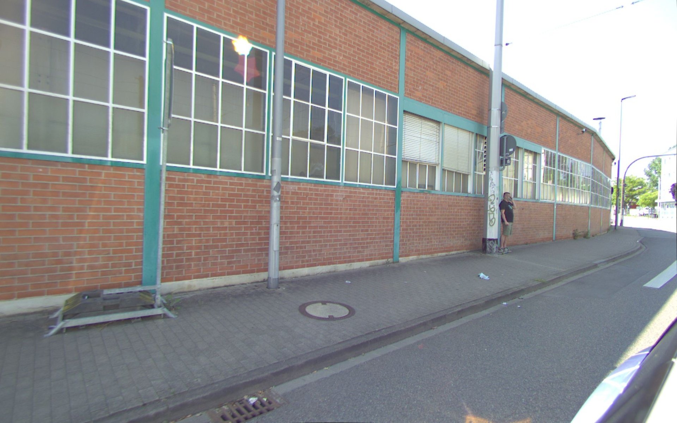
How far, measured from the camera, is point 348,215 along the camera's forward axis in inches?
272

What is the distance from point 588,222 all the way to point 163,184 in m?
19.2

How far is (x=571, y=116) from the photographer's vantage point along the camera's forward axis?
48.6 feet

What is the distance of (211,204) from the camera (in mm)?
5131

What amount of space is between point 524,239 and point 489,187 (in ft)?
12.4

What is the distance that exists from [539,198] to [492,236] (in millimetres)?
4757

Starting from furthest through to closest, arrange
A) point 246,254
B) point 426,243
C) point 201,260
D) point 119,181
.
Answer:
1. point 426,243
2. point 246,254
3. point 201,260
4. point 119,181

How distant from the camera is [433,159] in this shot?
874 cm

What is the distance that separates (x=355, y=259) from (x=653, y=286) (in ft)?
19.5

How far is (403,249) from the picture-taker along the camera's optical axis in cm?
800

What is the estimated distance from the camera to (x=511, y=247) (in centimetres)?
1112

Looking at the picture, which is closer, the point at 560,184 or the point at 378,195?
the point at 378,195

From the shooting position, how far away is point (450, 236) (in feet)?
30.3

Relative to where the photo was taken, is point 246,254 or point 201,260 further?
point 246,254

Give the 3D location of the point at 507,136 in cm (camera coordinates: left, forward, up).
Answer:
(-482, 972, 191)

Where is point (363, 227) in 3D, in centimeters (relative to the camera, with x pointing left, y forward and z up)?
(-61, 714, -38)

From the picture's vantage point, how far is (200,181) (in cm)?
501

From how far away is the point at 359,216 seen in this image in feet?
23.3

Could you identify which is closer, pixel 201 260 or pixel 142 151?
pixel 142 151

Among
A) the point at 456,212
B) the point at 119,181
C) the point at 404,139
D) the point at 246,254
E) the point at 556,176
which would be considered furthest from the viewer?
the point at 556,176

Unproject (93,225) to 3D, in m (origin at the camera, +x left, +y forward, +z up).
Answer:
(2.90, 4.23, -0.20)

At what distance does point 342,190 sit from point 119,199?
12.1 ft

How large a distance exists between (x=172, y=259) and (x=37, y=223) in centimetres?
151
